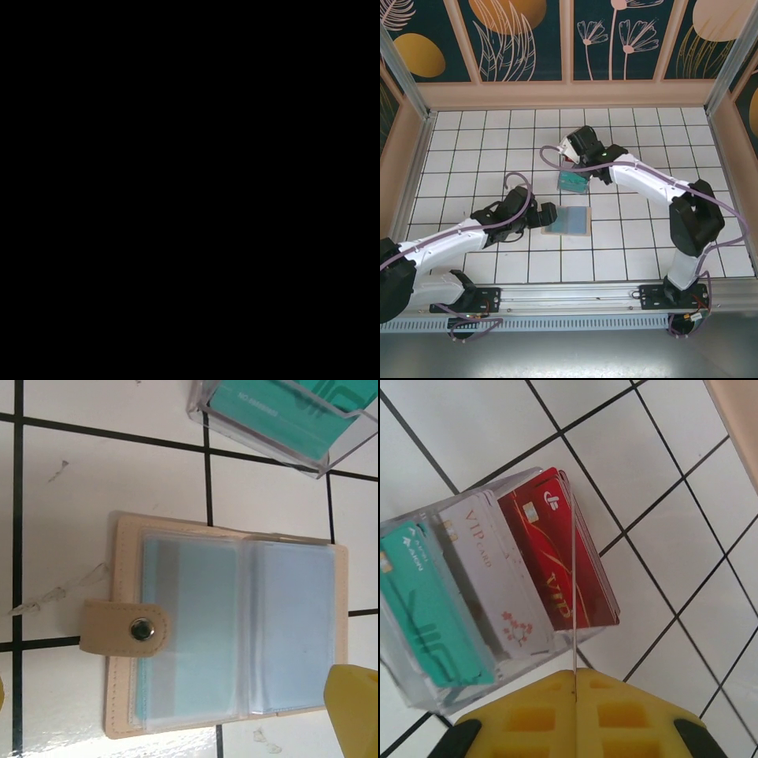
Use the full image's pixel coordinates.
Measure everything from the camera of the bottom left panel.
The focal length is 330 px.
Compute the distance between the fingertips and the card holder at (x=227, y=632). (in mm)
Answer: 88
